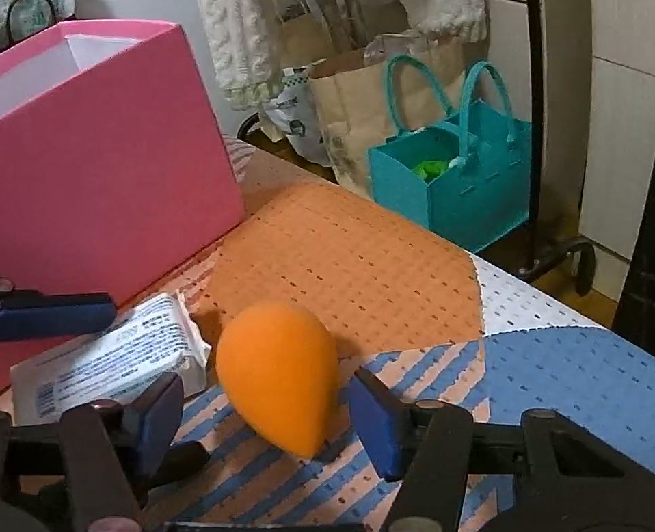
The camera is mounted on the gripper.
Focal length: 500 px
the tissue pack near (115,370) camera depth: 17.2 centimeters
camera range to pixel (404,91): 92.9 centimeters
camera proximity the pink box near (81,178) vs the sponge near (279,383): the sponge
pixel (230,331) depth from viewpoint: 14.6 centimeters
est. distance the tissue pack near (115,370) to pixel (602,118): 86.0 centimeters
depth reading for pixel (560,311): 18.8 centimeters
pixel (135,113) range from camera: 19.5 centimeters
closest to lens, pixel (410,151) or pixel (38,194): pixel (38,194)
